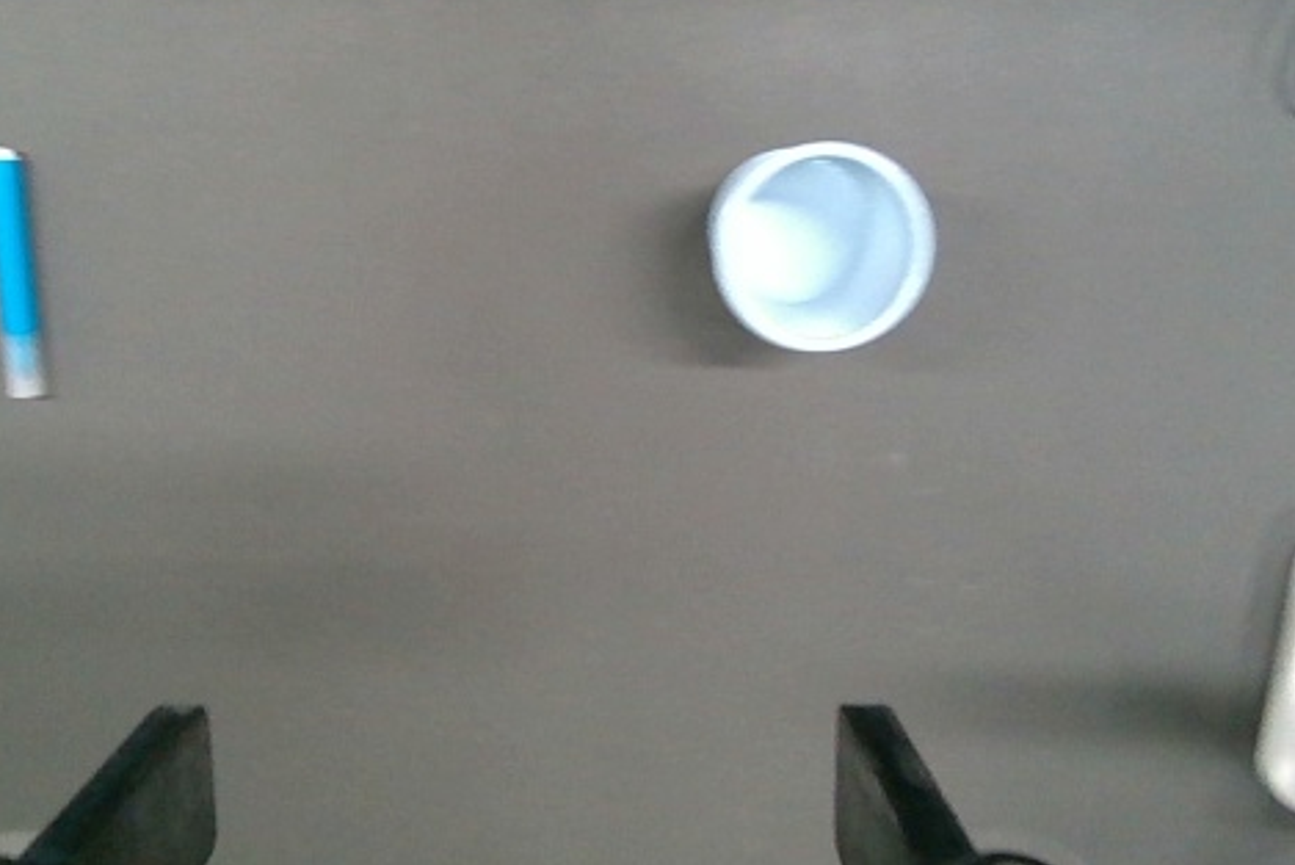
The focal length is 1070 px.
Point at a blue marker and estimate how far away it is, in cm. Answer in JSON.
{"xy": [4, 167], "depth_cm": 55.4}
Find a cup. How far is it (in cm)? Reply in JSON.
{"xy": [821, 230], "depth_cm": 55.2}
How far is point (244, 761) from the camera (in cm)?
62.3
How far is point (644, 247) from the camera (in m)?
0.562
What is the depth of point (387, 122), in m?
0.553
